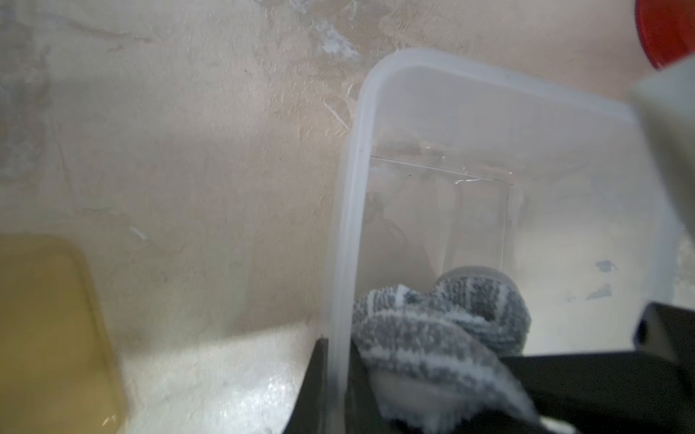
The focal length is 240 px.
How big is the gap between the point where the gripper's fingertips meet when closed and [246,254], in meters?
0.061

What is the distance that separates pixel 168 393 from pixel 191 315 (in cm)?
3.5

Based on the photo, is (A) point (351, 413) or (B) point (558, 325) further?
(B) point (558, 325)

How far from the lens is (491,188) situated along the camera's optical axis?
0.158 metres

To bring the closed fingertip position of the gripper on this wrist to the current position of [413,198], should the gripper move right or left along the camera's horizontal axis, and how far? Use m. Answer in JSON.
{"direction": "right", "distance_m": 0.046}

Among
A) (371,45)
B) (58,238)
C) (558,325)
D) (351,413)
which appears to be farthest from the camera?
(558,325)

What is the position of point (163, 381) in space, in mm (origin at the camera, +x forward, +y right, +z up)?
(114, -81, -75)

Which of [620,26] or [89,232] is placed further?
[620,26]

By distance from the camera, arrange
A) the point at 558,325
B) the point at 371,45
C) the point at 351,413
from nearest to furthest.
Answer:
1. the point at 351,413
2. the point at 371,45
3. the point at 558,325

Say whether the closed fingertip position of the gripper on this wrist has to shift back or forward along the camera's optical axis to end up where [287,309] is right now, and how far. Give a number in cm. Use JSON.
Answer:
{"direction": "forward", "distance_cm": 3.1}

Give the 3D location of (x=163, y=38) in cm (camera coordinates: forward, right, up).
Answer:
(11.8, -8.4, 7.9)

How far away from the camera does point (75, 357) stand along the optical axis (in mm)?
106

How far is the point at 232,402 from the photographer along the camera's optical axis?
120mm

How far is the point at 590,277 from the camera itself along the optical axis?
0.168 m

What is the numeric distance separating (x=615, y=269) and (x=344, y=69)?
0.227 meters

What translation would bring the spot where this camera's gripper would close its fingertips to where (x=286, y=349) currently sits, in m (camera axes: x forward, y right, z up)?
(0.031, -0.026, -0.017)

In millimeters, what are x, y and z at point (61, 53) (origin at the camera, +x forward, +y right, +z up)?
(110, -124, 67)

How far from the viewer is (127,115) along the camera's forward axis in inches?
4.50

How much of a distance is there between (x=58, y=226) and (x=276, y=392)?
0.124 m

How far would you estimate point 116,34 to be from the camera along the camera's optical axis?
114mm

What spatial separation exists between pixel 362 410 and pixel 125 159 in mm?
137

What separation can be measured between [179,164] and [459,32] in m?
0.179

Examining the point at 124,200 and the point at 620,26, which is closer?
the point at 124,200

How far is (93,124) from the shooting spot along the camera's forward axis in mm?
112

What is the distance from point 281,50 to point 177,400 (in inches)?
6.76

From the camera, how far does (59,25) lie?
0.110 metres

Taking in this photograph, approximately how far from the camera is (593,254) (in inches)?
6.65
